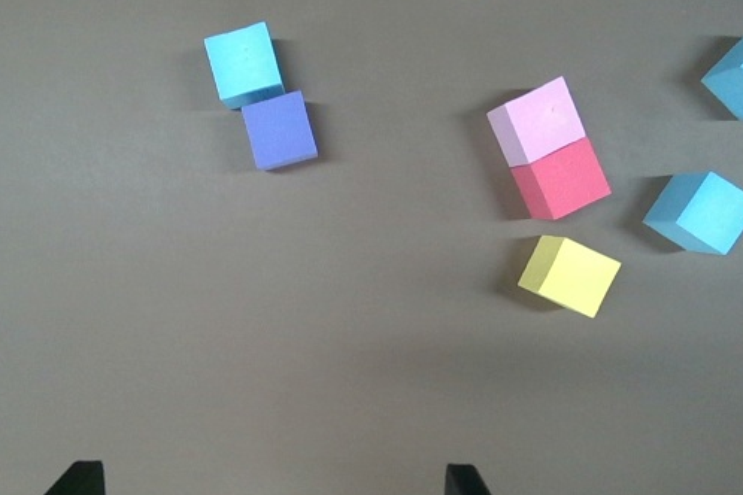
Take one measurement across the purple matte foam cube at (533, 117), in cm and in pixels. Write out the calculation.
True size ≈ 6.0 cm
Endpoints: (523, 96), (551, 152)
Size in pixels = √((551 − 523)² + (152 − 96)²) = 63 px
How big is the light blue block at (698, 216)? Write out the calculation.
True size ≈ 7.4 cm
Endpoints: (680, 245), (724, 179)
Size in pixels = √((724 − 680)² + (245 − 179)²) = 79 px
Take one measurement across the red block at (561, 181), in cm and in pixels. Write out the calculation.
True size ≈ 5.8 cm
Endpoints: (550, 156), (574, 210)
Size in pixels = √((574 − 550)² + (210 − 156)²) = 59 px
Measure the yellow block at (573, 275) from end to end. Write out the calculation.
True size ≈ 7.9 cm
Endpoints: (532, 256), (606, 291)
Size in pixels = √((606 − 532)² + (291 − 256)²) = 82 px
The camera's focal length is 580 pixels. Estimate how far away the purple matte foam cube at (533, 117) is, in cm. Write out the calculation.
Depth = focal length × true size ÷ size in pixels = 580 × 6.0 ÷ 63 = 55.2 cm
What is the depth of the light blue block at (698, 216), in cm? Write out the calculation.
Depth = focal length × true size ÷ size in pixels = 580 × 7.4 ÷ 79 = 54.3 cm
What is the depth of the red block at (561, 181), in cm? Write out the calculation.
Depth = focal length × true size ÷ size in pixels = 580 × 5.8 ÷ 59 = 57.0 cm
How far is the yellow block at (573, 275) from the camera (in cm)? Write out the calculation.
Depth = focal length × true size ÷ size in pixels = 580 × 7.9 ÷ 82 = 55.9 cm
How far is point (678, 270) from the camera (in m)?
0.62
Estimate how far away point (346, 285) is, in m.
0.63
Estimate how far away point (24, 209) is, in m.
0.62
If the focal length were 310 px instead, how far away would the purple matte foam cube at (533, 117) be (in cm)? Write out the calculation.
Depth = focal length × true size ÷ size in pixels = 310 × 6.0 ÷ 63 = 29.5 cm
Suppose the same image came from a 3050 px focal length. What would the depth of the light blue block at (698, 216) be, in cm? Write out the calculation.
Depth = focal length × true size ÷ size in pixels = 3050 × 7.4 ÷ 79 = 285.7 cm
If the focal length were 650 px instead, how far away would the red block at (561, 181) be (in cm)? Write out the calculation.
Depth = focal length × true size ÷ size in pixels = 650 × 5.8 ÷ 59 = 63.9 cm
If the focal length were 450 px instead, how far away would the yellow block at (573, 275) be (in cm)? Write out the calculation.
Depth = focal length × true size ÷ size in pixels = 450 × 7.9 ÷ 82 = 43.4 cm
